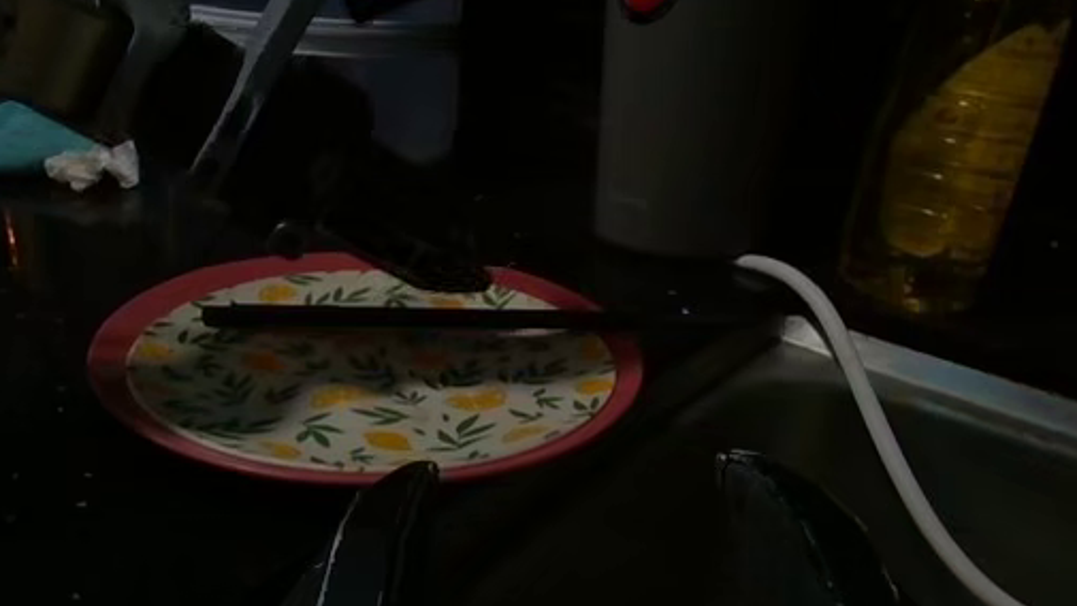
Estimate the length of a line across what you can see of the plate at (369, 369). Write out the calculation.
Real size ≈ 21.6 cm
Edges: (90, 369), (640, 369)
Apparent size = 640 − 90 = 550 px
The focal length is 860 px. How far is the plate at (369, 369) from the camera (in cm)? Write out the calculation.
Distance = focal length × real size ÷ apparent size = 860 × 21.6 ÷ 550 = 33.8 cm
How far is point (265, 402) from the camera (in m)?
0.32
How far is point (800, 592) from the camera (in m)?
0.09
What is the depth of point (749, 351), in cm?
47.2
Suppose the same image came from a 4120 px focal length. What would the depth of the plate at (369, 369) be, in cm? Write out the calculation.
Distance = focal length × real size ÷ apparent size = 4120 × 21.6 ÷ 550 = 161.8 cm
